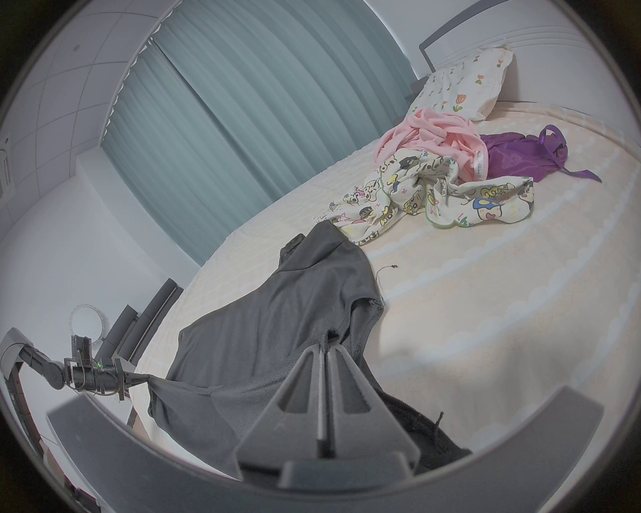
How far apart, point to point, are the point at x=342, y=145 and the point at x=274, y=212 (feet)? Answer in JSON. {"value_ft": 2.9}
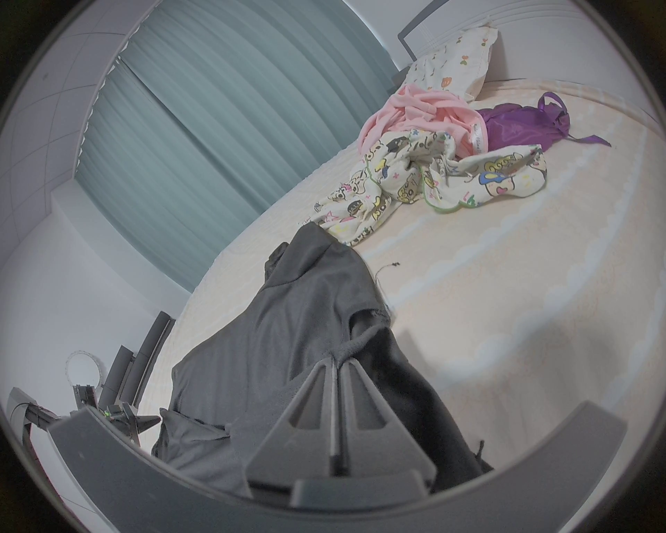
How far apart, point to point, are the point at x=410, y=144 and the point at x=492, y=335 (feet)? Answer in JSON. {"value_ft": 0.7}
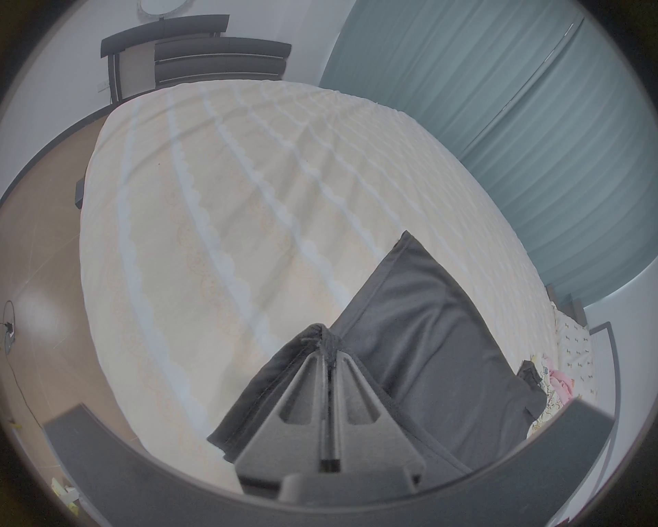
How far apart, point to point, are the point at x=175, y=333 and the point at x=407, y=394 (feet)? Answer in JSON. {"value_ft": 0.7}
